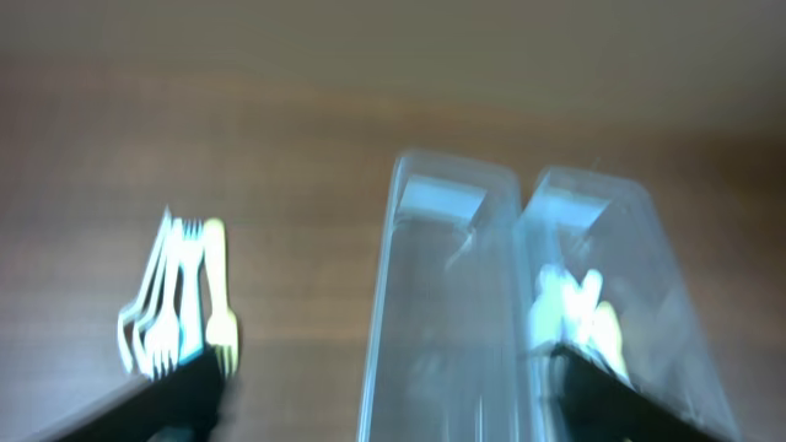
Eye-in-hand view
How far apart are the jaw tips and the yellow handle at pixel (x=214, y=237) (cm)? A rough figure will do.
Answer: 38
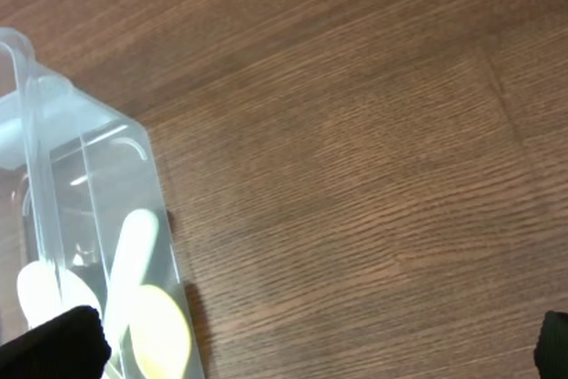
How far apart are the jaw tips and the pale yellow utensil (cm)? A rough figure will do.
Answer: 17
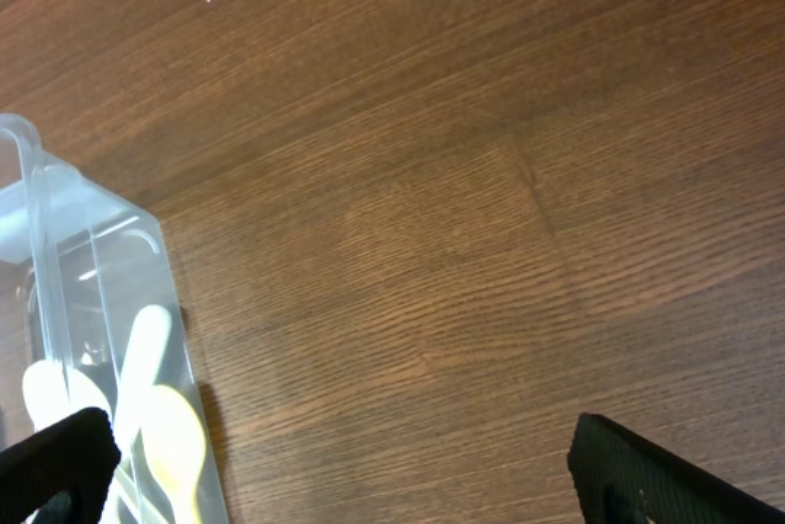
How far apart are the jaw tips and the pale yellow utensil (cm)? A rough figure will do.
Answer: 17
